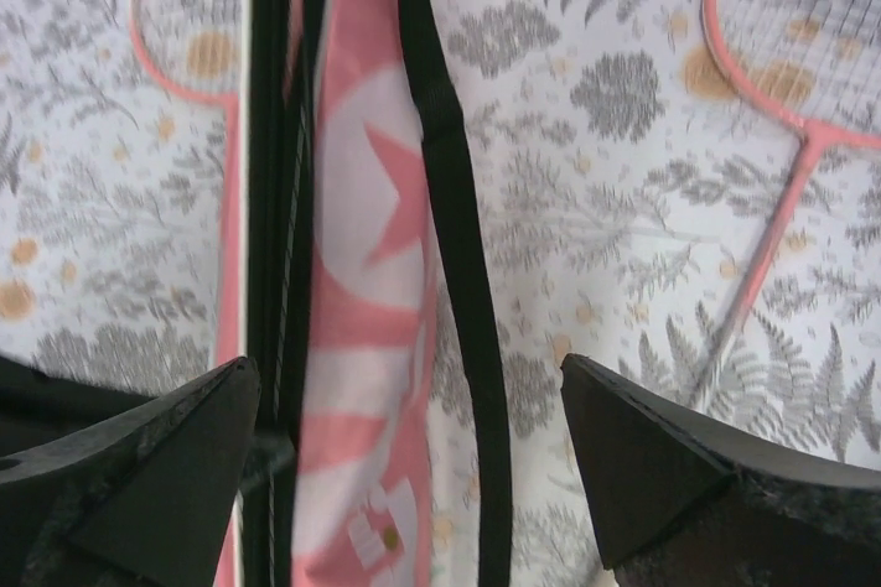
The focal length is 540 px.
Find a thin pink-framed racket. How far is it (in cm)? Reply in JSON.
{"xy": [824, 61], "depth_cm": 32.7}
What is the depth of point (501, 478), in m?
0.323
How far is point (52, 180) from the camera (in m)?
0.418
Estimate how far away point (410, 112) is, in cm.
19.0
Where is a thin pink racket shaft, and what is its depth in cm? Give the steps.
Position in the image: (817, 145)
Edge pixels: (700, 391), (822, 134)
Size in pixels = √((822 − 700)² + (391 − 134)²) = 284 px
Real size ≈ 16.6 cm
Distance from the camera = focal length × real size ÷ size in pixels = 540 × 16.6 ÷ 284 = 31.6 cm
